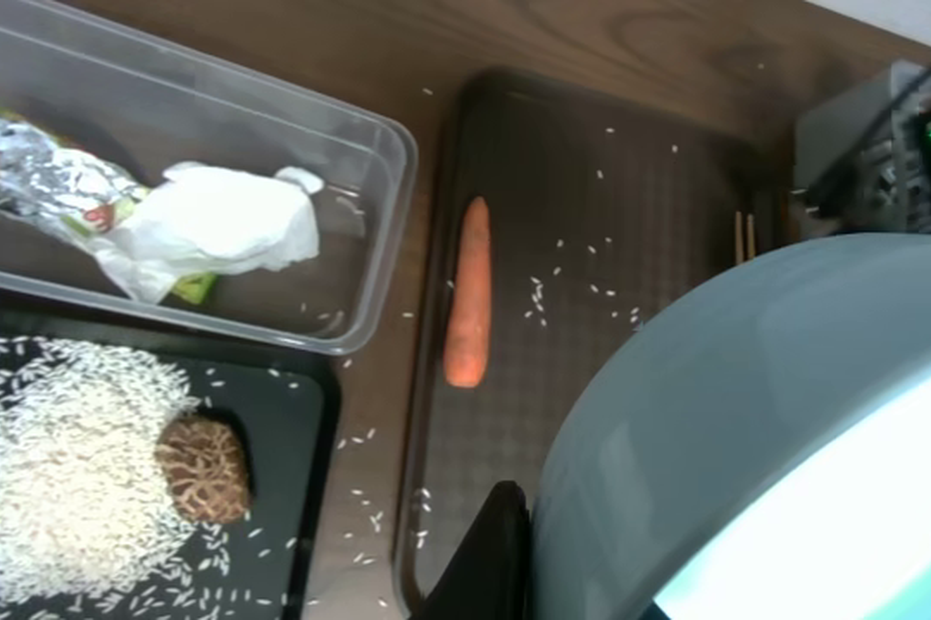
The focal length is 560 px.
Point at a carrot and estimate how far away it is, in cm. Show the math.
Location: (468, 293)
Edge pixels: (463, 388), (479, 198)
Apparent size = sqrt((479 - 463)^2 + (388 - 198)^2) = 191 px
True size: about 13.8 cm
Depth = focal length * true size / apparent size = 560 * 13.8 / 191 = 40.5 cm
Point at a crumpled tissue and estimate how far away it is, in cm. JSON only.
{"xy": [214, 226], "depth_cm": 32.6}
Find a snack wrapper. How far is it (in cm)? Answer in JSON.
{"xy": [50, 173], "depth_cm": 30.9}
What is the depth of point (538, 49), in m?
0.461
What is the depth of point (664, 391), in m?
0.071
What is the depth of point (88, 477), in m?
0.301
